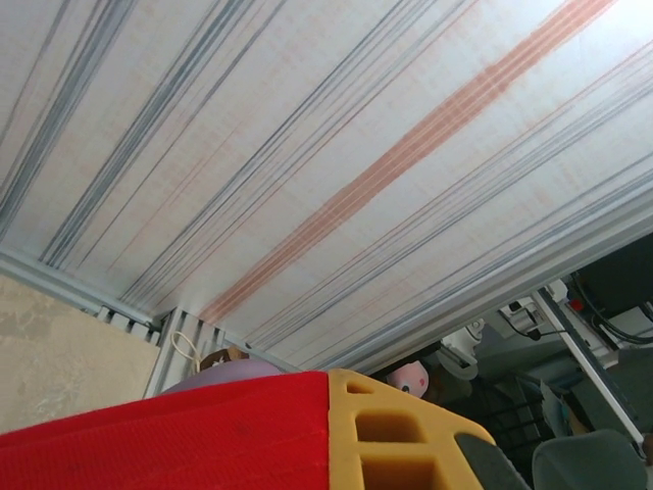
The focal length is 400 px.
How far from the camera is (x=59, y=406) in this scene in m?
0.43

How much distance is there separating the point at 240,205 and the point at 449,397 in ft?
8.10

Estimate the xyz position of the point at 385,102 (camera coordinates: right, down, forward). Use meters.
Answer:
(0.064, -0.142, 0.403)

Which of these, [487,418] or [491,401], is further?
[491,401]

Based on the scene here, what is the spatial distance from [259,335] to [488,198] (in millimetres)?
405

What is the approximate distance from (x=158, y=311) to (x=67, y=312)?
0.464ft

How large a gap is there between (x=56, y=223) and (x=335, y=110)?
38.0 centimetres

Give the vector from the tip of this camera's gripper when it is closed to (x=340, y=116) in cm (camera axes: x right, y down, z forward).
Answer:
(1.8, -16.4, 31.9)

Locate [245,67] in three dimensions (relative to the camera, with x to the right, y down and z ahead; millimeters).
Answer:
(-74, -168, 382)

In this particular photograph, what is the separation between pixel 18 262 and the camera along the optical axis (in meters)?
0.51

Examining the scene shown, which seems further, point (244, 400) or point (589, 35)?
point (589, 35)

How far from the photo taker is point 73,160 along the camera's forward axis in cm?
44.4

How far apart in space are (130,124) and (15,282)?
23.8cm

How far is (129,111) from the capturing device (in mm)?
409

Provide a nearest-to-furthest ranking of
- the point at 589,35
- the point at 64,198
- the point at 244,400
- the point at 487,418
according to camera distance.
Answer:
the point at 244,400, the point at 589,35, the point at 64,198, the point at 487,418

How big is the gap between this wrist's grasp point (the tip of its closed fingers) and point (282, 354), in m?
0.62

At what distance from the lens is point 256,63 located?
0.38 meters

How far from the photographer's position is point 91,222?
1.641 feet

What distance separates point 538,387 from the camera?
2789 millimetres

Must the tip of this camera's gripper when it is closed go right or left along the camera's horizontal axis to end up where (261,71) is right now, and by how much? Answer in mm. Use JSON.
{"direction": "left", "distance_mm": 60}

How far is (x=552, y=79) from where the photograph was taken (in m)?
0.39

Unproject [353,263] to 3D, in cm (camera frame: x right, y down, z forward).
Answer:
(4.3, 2.9, 54.7)

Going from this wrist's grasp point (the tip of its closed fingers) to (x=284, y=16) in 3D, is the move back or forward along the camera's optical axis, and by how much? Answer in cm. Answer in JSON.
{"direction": "forward", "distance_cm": 26.0}

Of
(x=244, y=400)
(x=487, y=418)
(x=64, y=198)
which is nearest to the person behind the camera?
(x=244, y=400)

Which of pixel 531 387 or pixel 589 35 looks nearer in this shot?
pixel 589 35

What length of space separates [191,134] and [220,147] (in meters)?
0.03

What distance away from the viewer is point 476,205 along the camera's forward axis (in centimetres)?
48.5
